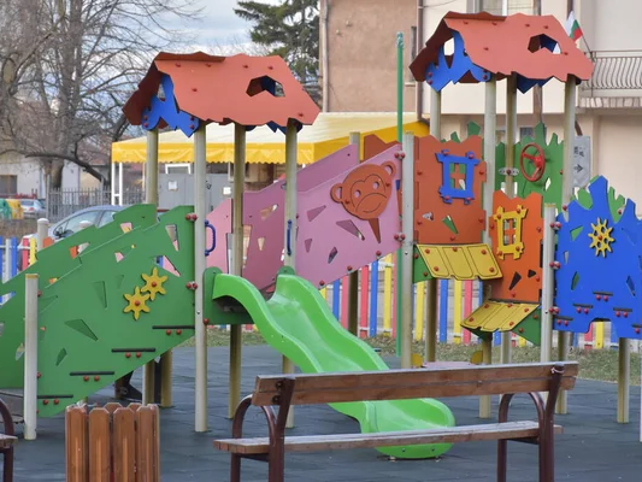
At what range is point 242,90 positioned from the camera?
1059cm

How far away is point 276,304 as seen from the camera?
1041 centimetres

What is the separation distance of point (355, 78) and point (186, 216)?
28.2m

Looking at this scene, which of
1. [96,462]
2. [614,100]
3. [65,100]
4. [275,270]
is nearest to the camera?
[96,462]

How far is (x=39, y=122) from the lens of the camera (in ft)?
136

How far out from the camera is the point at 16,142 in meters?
40.4

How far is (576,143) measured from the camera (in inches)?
749

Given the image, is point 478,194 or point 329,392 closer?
point 329,392

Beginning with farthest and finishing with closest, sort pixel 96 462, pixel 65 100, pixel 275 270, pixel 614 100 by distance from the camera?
pixel 65 100
pixel 614 100
pixel 275 270
pixel 96 462

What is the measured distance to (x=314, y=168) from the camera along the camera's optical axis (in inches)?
489

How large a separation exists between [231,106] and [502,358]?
3.43m

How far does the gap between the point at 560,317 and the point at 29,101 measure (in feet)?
110

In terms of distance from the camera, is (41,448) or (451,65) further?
(451,65)

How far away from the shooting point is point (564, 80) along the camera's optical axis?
38.6ft

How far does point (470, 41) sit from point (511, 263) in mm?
1943

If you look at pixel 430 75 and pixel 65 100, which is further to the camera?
pixel 65 100

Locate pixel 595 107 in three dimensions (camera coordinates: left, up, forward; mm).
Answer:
(-6211, 3010, 31024)

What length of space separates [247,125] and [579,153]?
9541mm

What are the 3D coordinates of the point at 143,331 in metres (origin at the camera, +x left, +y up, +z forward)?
(1.33, -0.68, 10.28)

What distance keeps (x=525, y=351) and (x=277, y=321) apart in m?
6.52

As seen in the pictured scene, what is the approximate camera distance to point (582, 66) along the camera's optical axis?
1183cm

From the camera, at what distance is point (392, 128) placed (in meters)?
30.0

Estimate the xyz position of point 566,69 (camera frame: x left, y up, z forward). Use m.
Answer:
(-2.11, 1.47, 11.75)
